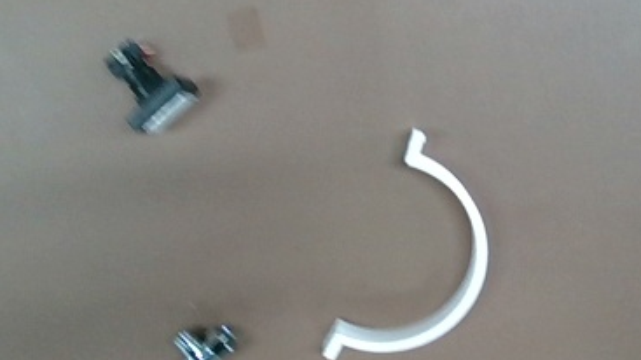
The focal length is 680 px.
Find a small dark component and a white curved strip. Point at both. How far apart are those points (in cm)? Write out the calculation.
Small dark component: at (163, 100), depth ≈ 49.2 cm
White curved strip: at (346, 336), depth ≈ 54.1 cm
Gap across the image ≈ 22.3 cm
Depth gap = 54.1 − 49.2 = 4.9 cm
Distance = √(gap across the image² + depth gap²) = √(22.3² + 4.9²) = 22.8 cm
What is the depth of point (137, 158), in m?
0.525
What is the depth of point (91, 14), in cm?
50.2
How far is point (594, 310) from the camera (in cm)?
54.9
